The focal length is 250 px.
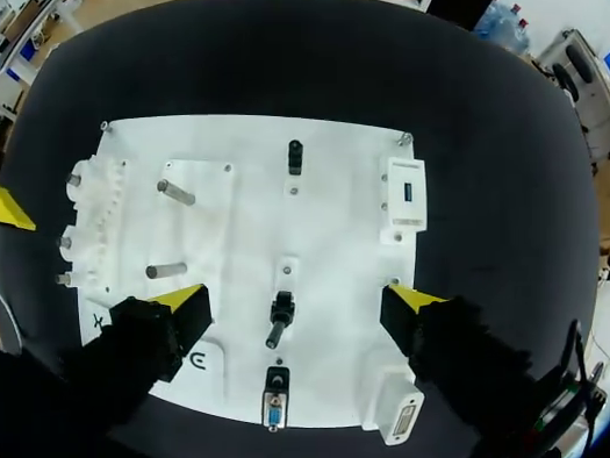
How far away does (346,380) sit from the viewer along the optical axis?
0.161 m

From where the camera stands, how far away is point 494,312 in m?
0.175

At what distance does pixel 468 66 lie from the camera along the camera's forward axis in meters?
0.200

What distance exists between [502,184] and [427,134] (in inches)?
3.96

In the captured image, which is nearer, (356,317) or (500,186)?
(356,317)

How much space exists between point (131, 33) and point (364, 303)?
429mm

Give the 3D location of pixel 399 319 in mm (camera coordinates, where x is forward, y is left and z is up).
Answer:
(91, -38, -38)

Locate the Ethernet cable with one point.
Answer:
(281, 316)

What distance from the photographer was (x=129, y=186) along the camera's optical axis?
6.65 inches

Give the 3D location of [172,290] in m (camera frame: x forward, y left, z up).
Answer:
(0.160, 0.097, -0.047)

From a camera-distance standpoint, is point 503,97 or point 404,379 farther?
point 503,97

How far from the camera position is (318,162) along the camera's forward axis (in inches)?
6.96

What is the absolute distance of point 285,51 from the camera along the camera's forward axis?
19.3 cm

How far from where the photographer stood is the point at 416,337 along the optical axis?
0.075 m

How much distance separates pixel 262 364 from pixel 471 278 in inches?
7.30

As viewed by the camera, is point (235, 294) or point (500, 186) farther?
point (500, 186)

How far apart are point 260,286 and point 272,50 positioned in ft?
0.706

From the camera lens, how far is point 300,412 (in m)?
0.157
